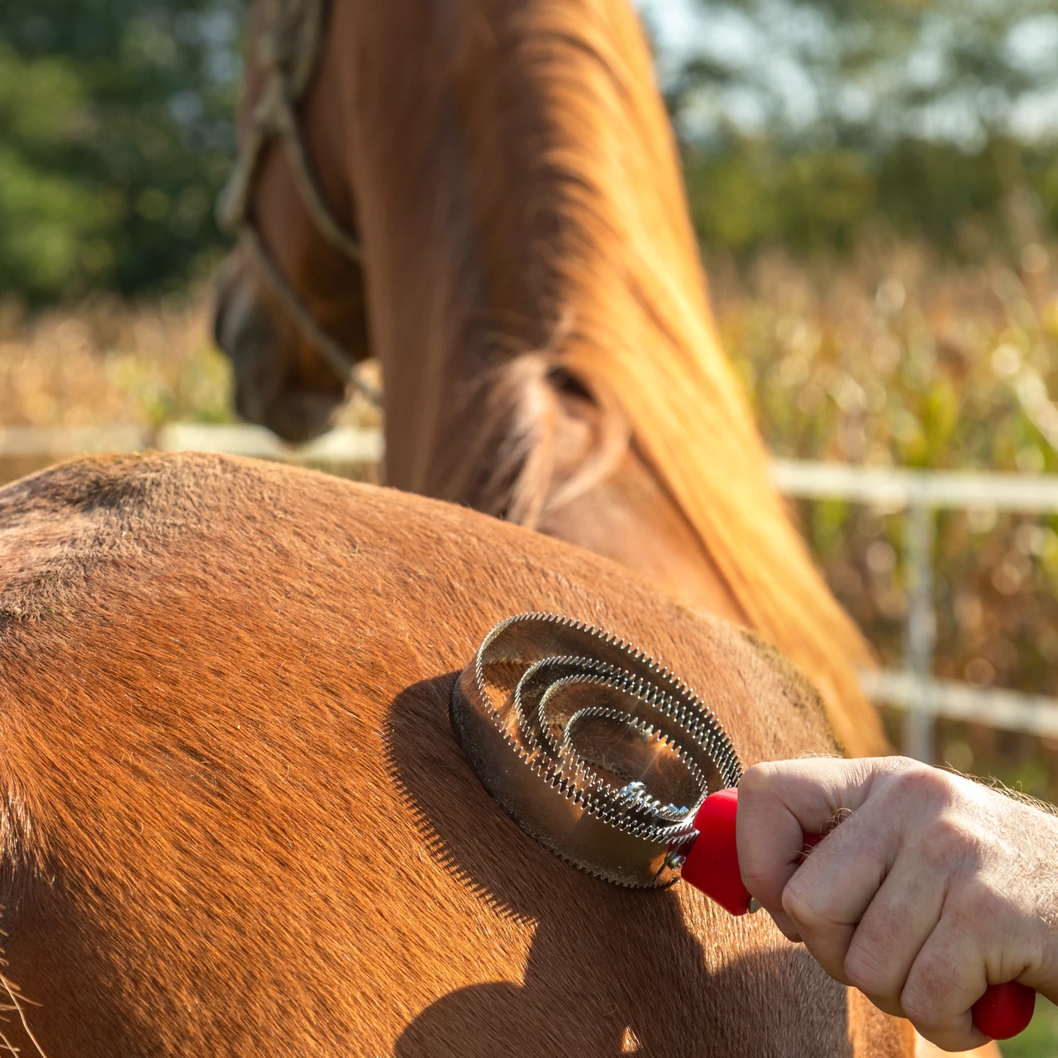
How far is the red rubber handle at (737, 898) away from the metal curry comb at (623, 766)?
5.8cm
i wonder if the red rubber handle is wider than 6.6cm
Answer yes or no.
no
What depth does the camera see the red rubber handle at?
55.6cm
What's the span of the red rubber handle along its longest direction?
11.6cm
